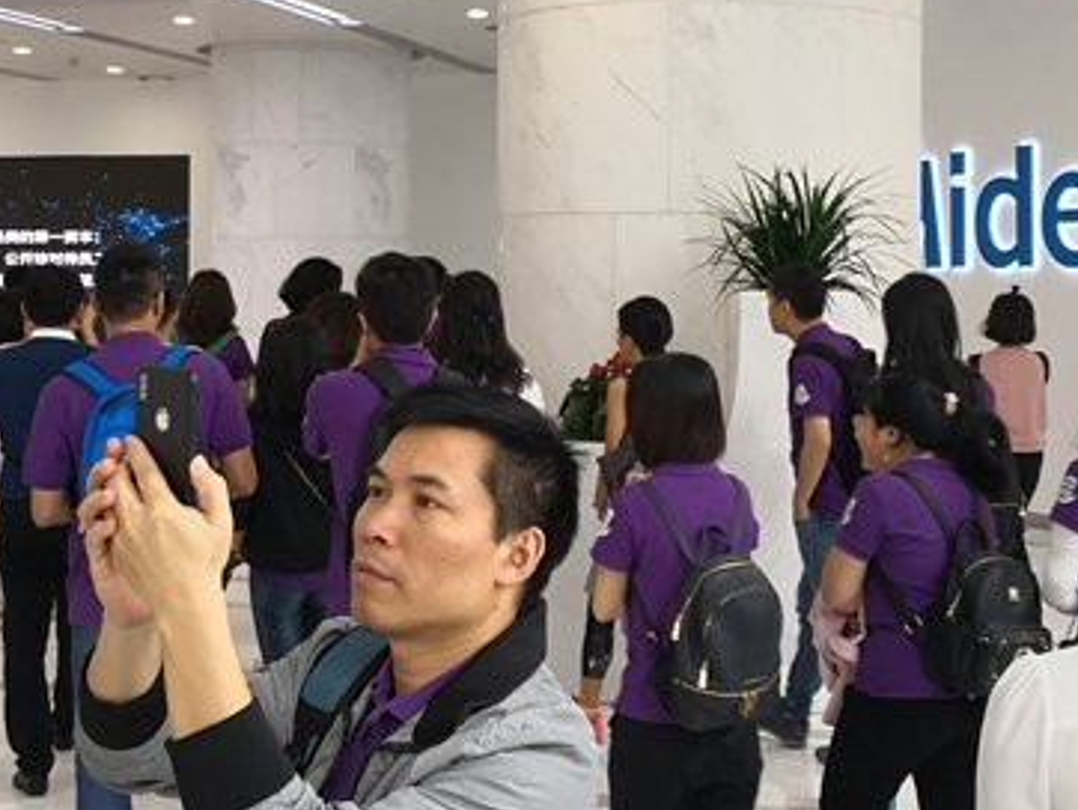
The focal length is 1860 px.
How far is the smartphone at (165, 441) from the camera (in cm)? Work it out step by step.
Edges: (182, 359), (181, 504)
Physical size parallel to the image plane ≈ 11.6 cm
Size in pixels = √((182 - 181)² + (504 - 359)²) = 145 px
Distance from the camera = focal length × physical size / size in pixels = 1860 × 11.6 / 145 = 148.8 cm
